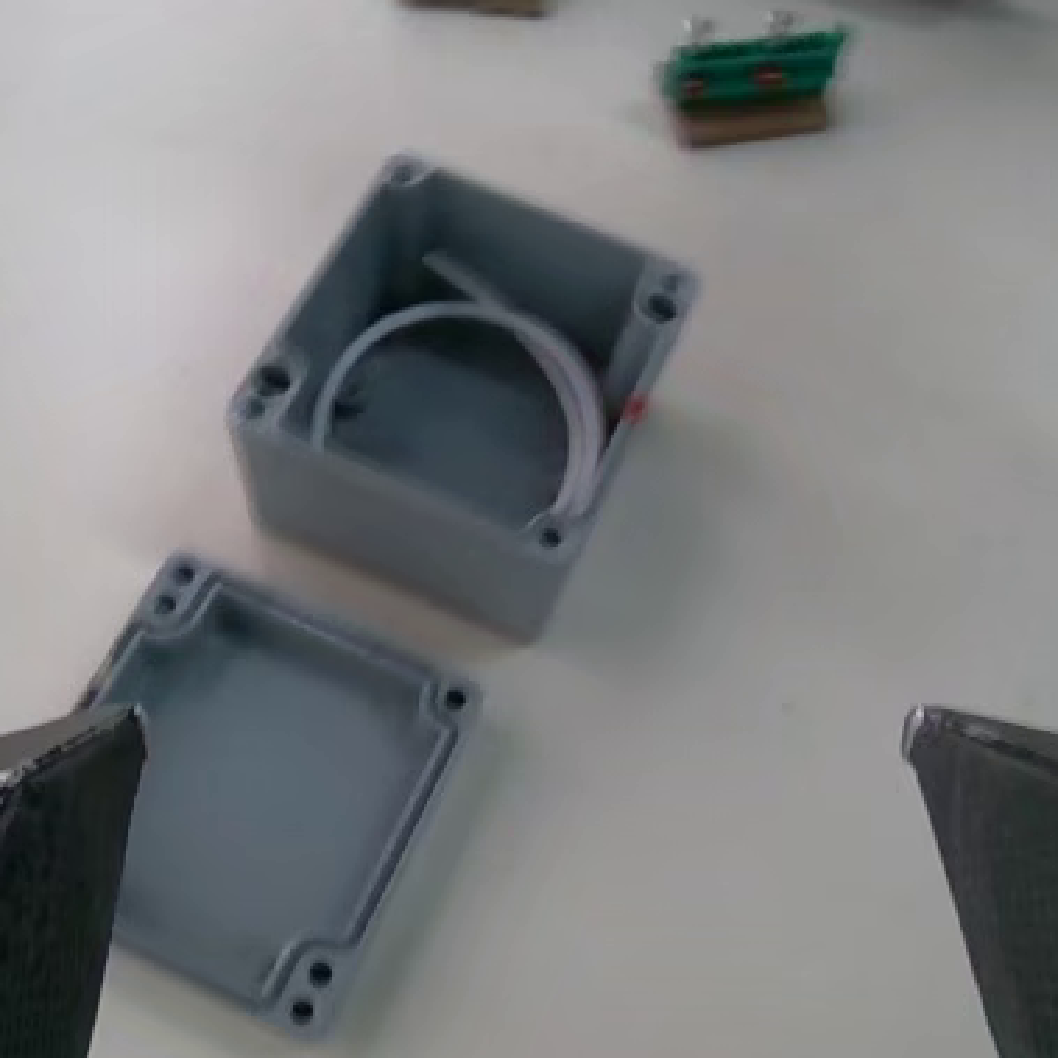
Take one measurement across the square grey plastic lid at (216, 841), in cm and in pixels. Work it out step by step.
Actual span ≈ 7.4 cm
Endpoints: (159, 965), (320, 618)
Span in the image = √((320 - 159)² + (965 - 618)²) = 383 px
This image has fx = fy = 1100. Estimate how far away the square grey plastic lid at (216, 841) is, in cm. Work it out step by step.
Distance from the camera = focal length × actual span / span in the image = 1100 × 7.4 / 383 = 21.3 cm
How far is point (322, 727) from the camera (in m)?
0.223
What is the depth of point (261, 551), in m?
0.247
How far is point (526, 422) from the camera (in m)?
0.253
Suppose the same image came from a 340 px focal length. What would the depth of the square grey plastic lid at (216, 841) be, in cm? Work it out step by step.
Distance from the camera = focal length × actual span / span in the image = 340 × 7.4 / 383 = 6.6 cm
